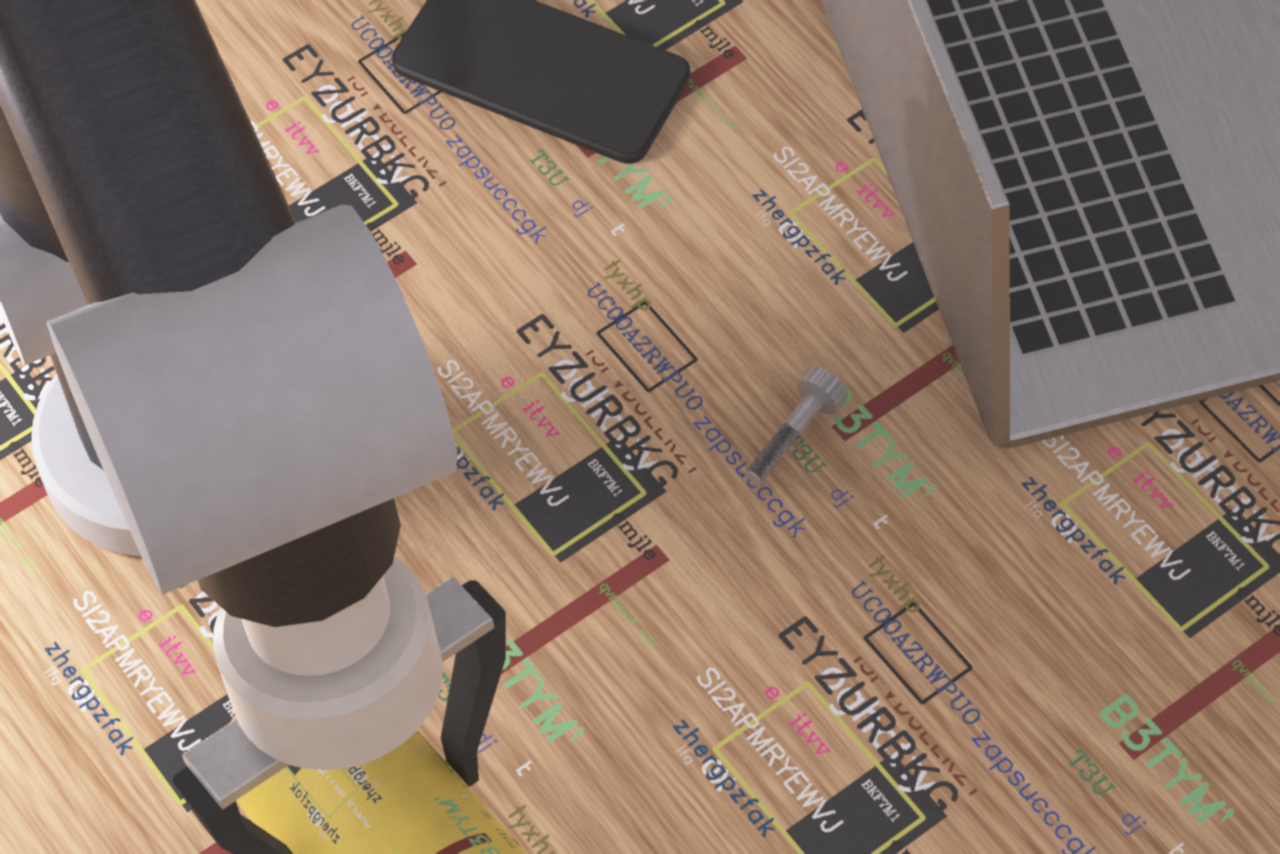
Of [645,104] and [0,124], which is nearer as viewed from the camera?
[0,124]

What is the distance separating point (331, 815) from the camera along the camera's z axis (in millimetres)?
1038

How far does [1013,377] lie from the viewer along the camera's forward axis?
147.2 centimetres

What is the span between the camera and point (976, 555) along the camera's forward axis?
1437 millimetres

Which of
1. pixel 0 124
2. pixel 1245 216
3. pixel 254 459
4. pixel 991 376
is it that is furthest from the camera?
pixel 1245 216

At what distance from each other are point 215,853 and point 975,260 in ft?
1.432

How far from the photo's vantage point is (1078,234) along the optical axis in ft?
4.958

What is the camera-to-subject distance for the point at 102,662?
141.7cm

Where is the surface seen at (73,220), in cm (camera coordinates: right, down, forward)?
(-16.3, -6.0, 86.7)

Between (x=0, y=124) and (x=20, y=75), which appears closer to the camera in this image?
(x=20, y=75)

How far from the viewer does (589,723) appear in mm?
1397

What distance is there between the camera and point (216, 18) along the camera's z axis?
160.3 centimetres

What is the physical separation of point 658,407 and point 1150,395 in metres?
0.240

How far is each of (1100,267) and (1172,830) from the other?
296 millimetres

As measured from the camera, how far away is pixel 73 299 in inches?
49.72

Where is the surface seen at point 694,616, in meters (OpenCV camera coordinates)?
(0.026, 0.090, 1.424)

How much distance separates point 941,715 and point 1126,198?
0.299m

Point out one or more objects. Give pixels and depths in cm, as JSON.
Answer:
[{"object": "bolt", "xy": [815, 399], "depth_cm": 146.2}, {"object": "laptop", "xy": [1092, 189], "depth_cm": 152.5}]
